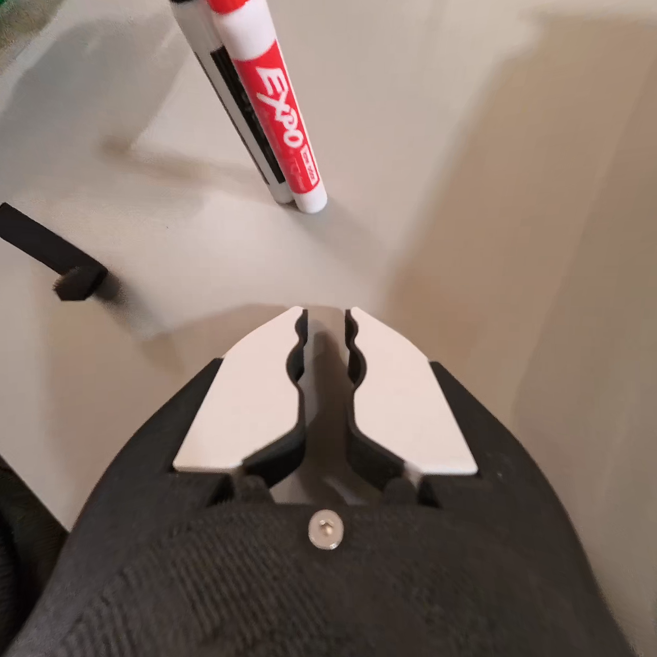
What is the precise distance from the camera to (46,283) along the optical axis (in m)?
0.199

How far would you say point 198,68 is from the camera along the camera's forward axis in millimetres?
220

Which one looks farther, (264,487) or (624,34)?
(624,34)

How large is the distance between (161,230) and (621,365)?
255 mm

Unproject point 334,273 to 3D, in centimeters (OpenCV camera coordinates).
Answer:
(0.3, -3.0, 16.0)

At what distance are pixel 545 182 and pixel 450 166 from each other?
0.047 meters

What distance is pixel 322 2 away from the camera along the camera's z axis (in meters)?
0.210

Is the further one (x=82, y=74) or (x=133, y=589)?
(x=82, y=74)

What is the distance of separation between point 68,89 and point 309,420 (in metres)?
0.338

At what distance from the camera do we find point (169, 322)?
0.570 feet

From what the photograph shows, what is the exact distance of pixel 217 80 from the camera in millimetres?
108

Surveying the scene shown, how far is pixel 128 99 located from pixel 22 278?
157mm

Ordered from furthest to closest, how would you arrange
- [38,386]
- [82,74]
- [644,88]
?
1. [82,74]
2. [38,386]
3. [644,88]

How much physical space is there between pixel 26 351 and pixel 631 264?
1.117ft

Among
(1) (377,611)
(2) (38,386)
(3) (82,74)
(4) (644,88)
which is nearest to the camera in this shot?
(1) (377,611)

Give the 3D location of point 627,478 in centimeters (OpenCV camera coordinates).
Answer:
(11.8, 5.9, 11.5)

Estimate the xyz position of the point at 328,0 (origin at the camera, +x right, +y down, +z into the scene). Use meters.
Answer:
(0.000, -0.235, 0.209)

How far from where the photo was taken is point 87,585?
0.046 metres

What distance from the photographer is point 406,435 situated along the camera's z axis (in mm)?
72

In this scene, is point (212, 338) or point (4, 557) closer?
point (212, 338)

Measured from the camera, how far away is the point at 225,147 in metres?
0.197

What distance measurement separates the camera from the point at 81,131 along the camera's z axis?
0.229m

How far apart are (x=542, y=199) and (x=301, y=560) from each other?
0.597 feet
